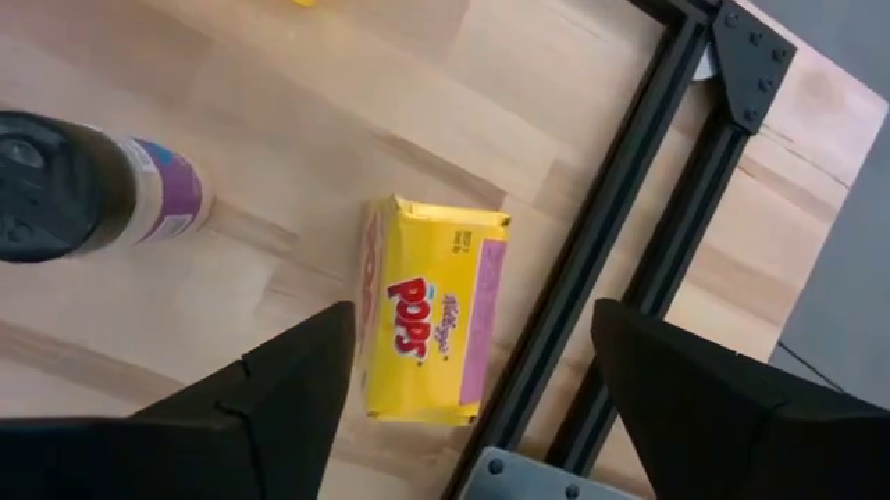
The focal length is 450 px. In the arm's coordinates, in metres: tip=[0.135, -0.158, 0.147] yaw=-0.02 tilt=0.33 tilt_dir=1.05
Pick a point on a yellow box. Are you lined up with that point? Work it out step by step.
Yellow box: at (434, 247)
Spot straight below the gripper: (457, 302)
Gap right in the picture ≈ -0.006 m
Gap up in the picture ≈ 0.017 m
Picture right, in the arm's axes = (cos(yaw), sin(yaw)) = (cos(-0.02), sin(-0.02)) = (1.000, -0.020)
Picture up, in the arm's axes = (-sin(yaw), cos(yaw)) = (0.020, 1.000)
Move = gap right * picture right + gap up * picture up = -0.006 * (1.000, -0.020) + 0.017 * (0.020, 1.000) = (-0.006, 0.017) m
Goal = tip + move = (0.135, -0.158) + (-0.006, 0.017) = (0.129, -0.141) m
Length of the move = sqrt((-0.006)^2 + 0.017^2) = 0.018 m
Lined up (within 0.02 m)? 0.018 < 0.02, so yes
